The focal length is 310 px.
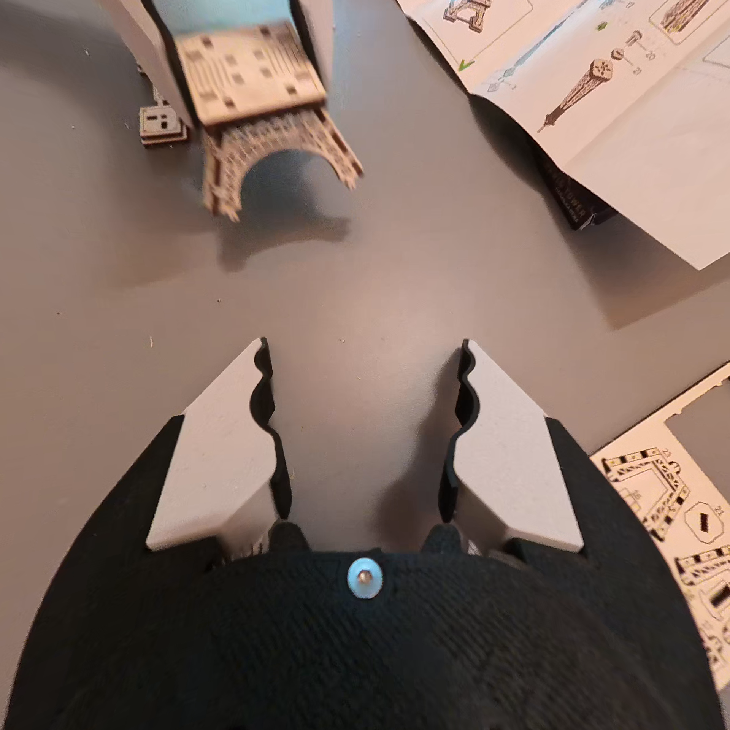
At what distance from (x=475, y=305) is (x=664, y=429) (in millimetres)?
105

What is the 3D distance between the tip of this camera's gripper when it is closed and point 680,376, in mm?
159

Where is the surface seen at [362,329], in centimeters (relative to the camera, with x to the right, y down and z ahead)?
(-0.1, -1.8, 15.6)

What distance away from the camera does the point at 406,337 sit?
155mm

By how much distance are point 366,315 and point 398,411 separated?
5.1cm

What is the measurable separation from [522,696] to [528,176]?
0.23 meters

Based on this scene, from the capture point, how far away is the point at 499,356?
0.15 meters

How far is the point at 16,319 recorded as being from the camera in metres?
0.15

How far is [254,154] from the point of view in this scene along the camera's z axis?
124 mm

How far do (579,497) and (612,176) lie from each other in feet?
0.54

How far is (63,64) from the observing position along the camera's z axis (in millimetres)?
195

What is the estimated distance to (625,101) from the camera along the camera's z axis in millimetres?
150

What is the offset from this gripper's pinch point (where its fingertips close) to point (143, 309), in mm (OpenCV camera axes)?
(-112, -14, 2)

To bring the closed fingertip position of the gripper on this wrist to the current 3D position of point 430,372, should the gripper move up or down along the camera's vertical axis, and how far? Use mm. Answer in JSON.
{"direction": "down", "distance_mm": 18}

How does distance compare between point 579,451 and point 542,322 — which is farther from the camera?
point 542,322

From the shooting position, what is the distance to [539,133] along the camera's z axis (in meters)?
0.17

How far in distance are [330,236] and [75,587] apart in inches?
6.42

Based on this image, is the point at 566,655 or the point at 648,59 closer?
the point at 566,655

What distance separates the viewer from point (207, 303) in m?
0.16

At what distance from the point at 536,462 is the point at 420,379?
79mm

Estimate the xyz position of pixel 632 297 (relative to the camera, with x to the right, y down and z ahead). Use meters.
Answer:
(0.143, -0.036, 0.164)

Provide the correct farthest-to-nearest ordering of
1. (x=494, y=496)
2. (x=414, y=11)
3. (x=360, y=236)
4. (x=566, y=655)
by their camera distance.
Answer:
1. (x=414, y=11)
2. (x=360, y=236)
3. (x=494, y=496)
4. (x=566, y=655)

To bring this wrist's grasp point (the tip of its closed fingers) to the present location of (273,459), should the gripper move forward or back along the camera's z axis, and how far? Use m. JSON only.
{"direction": "back", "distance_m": 0.079}

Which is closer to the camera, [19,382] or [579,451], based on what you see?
[579,451]

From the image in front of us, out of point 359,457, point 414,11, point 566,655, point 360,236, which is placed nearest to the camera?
point 566,655

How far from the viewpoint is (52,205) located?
6.63 inches

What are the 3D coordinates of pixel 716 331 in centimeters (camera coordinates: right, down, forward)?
(18.3, -1.7, 16.0)
